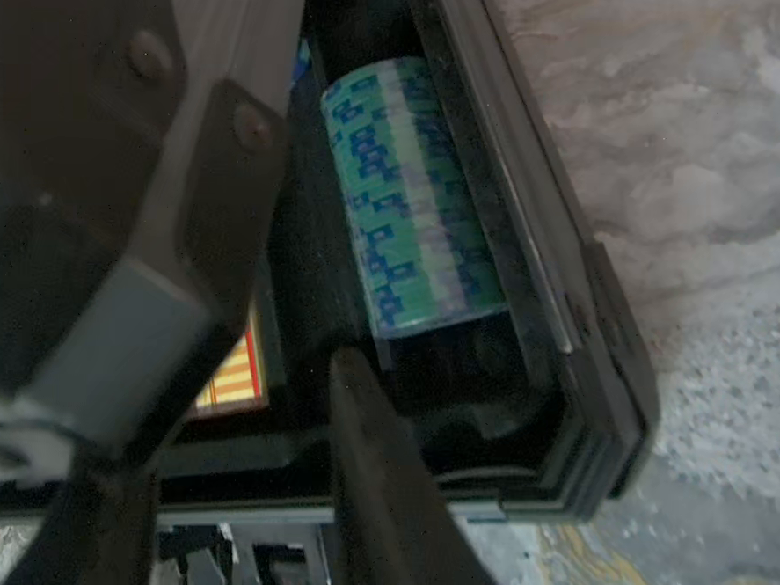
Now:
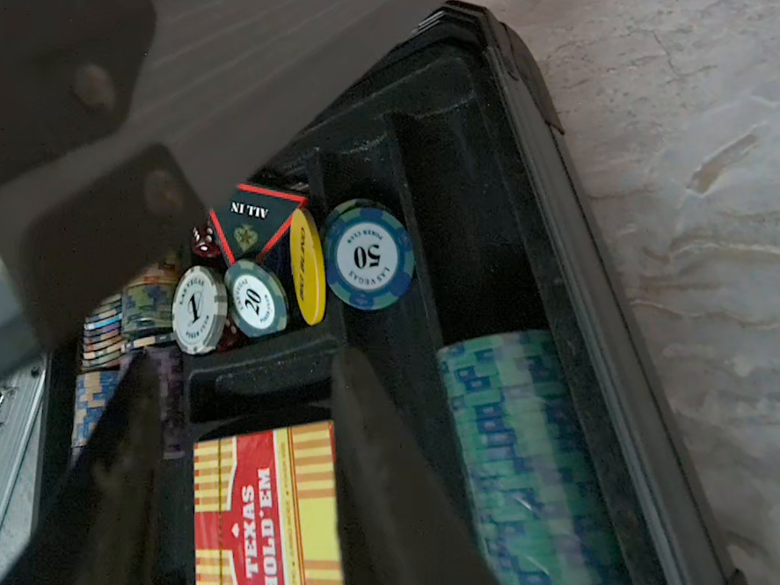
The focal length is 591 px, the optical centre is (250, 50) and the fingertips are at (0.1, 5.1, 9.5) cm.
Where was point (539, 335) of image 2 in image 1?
[413, 61]
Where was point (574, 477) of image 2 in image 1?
[442, 178]
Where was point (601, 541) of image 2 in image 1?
[466, 229]
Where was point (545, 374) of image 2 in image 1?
[418, 93]
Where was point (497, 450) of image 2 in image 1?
[368, 168]
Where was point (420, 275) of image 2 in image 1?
[312, 48]
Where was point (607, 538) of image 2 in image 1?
[472, 226]
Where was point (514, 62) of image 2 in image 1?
out of view
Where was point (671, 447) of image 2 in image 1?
[545, 159]
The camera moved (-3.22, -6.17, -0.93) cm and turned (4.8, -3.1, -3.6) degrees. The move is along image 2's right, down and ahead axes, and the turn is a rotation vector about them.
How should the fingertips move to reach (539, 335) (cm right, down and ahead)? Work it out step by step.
In image 1: (413, 61)
Lens distortion: small, but non-square pixels can throw off triangulation
Depth by eye ≈ 18.4 cm
Right of the camera ≈ 9.1 cm
Down from the camera ≈ 8.3 cm
From the fingertips = (right, down, depth) − fingertips = (9.1, 8.3, 18.4) − (0.1, 5.1, 9.5) = (9.0, 3.2, 8.9) cm
Would closing now pinch that exact spot? no
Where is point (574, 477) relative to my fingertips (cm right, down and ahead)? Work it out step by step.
In image 1: (442, 178)
Lens distortion: small, but non-square pixels can throw off triangulation
Depth by eye ≈ 16.3 cm
Right of the camera ≈ 9.0 cm
Down from the camera ≈ 11.0 cm
From the fingertips = (right, down, depth) − fingertips = (9.0, 11.0, 16.3) − (0.1, 5.1, 9.5) = (8.9, 5.9, 6.8) cm
Would closing now pinch that exact spot? no
